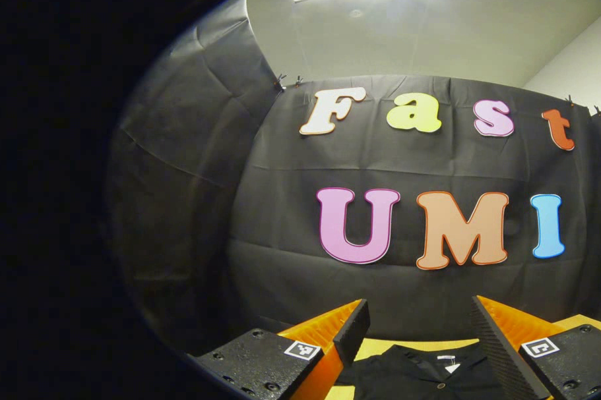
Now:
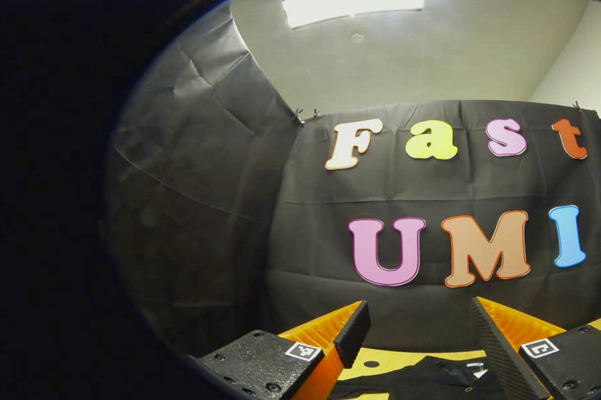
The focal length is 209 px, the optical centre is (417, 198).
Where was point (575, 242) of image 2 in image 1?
[555, 233]
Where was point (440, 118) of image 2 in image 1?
[427, 92]
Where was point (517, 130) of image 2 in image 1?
[506, 112]
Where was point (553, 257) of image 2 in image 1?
[531, 246]
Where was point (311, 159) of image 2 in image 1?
[286, 124]
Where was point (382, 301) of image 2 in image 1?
[348, 281]
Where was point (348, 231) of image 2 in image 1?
[316, 200]
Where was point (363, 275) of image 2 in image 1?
[328, 250]
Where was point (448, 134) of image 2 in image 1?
[434, 108]
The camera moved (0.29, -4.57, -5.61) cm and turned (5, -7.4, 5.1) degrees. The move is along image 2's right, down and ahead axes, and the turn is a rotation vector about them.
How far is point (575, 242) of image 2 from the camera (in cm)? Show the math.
In image 1: (555, 233)
Lens distortion: too large to triangulate
Depth by eye: about 63.4 cm
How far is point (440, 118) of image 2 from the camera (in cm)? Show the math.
In image 1: (427, 92)
Lens distortion: too large to triangulate
Depth by eye: about 92.9 cm
